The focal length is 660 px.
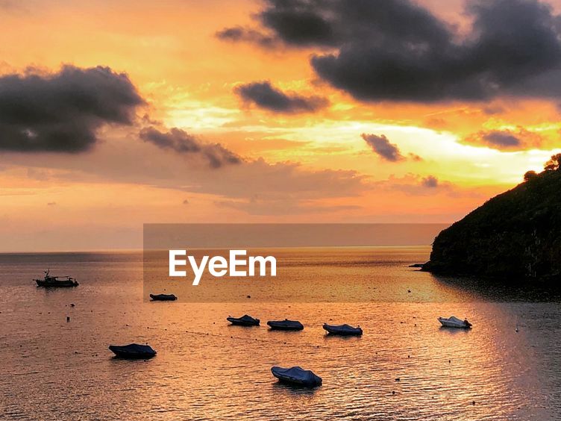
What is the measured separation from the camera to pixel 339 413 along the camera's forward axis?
57598mm

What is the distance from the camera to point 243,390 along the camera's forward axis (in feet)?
222

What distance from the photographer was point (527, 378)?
71275 millimetres

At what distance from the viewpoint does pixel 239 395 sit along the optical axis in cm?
6517

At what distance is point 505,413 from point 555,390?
11.6m

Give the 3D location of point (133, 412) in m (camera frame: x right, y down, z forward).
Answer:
(-13.48, 18.53, 58.82)

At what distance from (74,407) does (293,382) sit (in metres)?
22.1

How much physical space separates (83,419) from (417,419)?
29085 millimetres

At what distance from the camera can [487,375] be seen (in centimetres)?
7453

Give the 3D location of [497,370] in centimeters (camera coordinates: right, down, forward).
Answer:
(2605, 1924, 7695)

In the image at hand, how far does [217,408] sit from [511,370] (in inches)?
1471

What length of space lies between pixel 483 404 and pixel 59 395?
42190 mm

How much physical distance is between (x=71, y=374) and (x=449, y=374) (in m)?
45.2

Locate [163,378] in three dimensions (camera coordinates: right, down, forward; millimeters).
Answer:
(-13708, 19715, 75277)

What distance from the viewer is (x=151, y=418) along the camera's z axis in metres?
56.5

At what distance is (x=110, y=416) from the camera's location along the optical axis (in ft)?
189

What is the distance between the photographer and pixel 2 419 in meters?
56.1

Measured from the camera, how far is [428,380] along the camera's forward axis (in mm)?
71791
